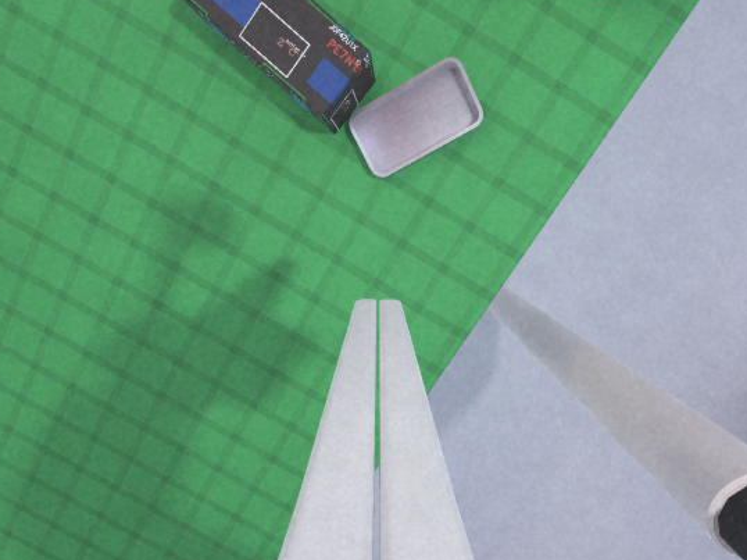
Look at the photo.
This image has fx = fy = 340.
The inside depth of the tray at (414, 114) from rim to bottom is 1 centimetre.
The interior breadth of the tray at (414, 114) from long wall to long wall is 5 centimetres.
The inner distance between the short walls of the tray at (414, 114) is 9 centimetres.
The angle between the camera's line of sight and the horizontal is 79°.
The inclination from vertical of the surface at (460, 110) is 90°.
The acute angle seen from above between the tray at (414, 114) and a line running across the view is 28°.
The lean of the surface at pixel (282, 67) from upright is 90°.
